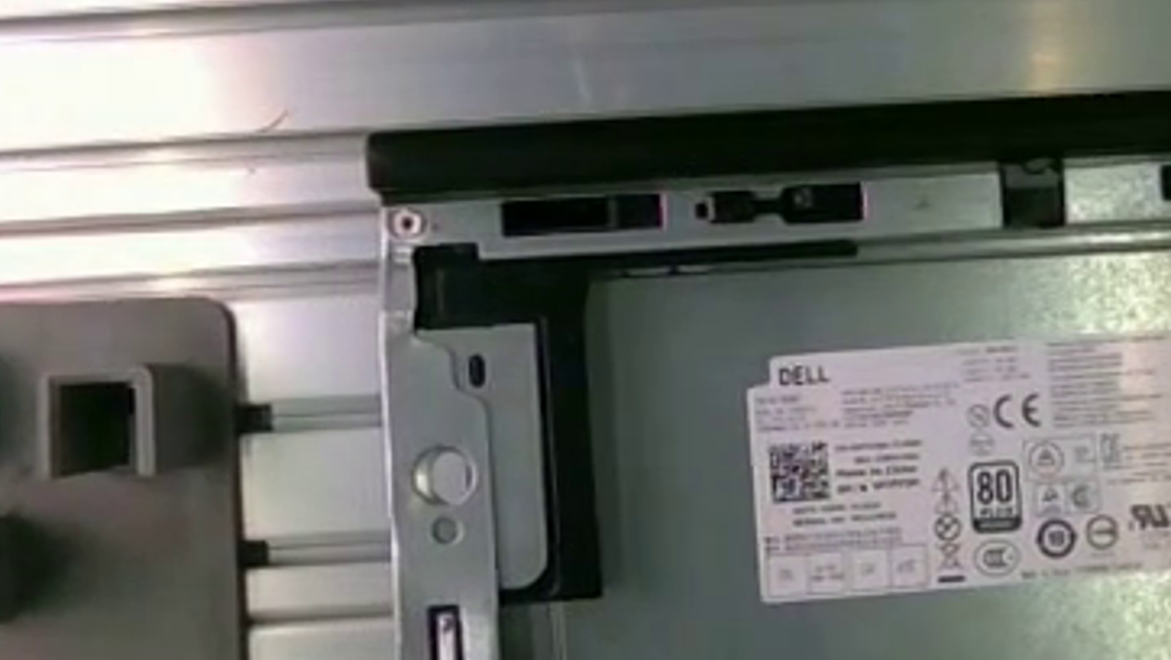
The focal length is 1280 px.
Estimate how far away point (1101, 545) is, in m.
0.224
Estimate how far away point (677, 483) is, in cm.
22.2
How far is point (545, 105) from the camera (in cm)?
38.3
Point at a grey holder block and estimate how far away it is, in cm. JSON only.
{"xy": [134, 422], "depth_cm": 36.1}
